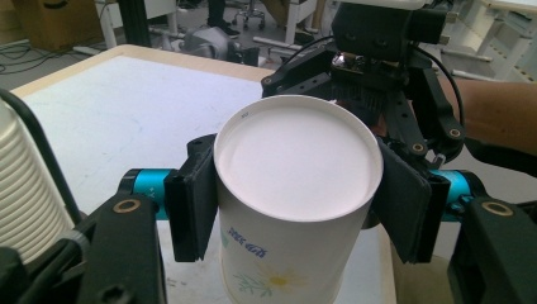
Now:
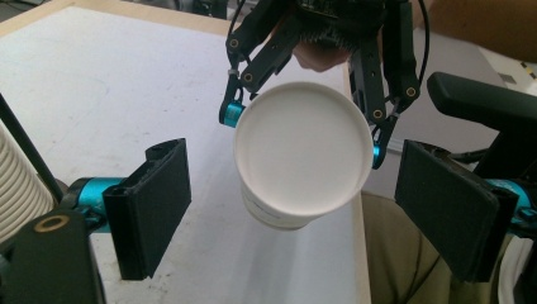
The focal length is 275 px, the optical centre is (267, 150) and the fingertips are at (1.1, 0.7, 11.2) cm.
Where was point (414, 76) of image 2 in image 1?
[454, 119]
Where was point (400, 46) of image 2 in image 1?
[432, 96]
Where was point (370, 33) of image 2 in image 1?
[395, 86]
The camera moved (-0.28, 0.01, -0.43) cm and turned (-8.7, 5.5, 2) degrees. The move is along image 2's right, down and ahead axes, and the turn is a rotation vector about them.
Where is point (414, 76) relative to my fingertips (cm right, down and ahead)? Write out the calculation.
In image 1: (454, 119)
Lens distortion: small
With the camera's turn undone = (454, 119) rotated by (8.7, -5.5, -2) degrees = (421, 73)
Shift in x = 421 - 414 = 7 px, too small to triangulate
Depth ≈ 15.6 cm
Right of the camera = (x - centre x) × depth / focal length = (414 - 267) × 15.6 / 275 = 8.3 cm
Down from the camera = (y - centre y) × depth / focal length = (76 - 150) × 15.6 / 275 = -4.2 cm
Offset = (right, down, depth) - fingertips = (8.3, -4.2, 15.6) - (1.1, 0.7, 11.2) = (7.2, -4.9, 4.4) cm
Between the fingers? no
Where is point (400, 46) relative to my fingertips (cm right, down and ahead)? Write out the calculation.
In image 1: (432, 96)
Lens distortion: small
With the camera's turn undone = (432, 96) rotated by (8.7, -5.5, -2) degrees = (401, 50)
Shift in y = 50 - 46 = 4 px, too small to triangulate
Depth ≈ 15.4 cm
Right of the camera = (x - centre x) × depth / focal length = (400 - 267) × 15.4 / 275 = 7.4 cm
Down from the camera = (y - centre y) × depth / focal length = (46 - 150) × 15.4 / 275 = -5.8 cm
Offset = (right, down, depth) - fingertips = (7.4, -5.8, 15.4) - (1.1, 0.7, 11.2) = (6.3, -6.5, 4.2) cm
Between the fingers? no
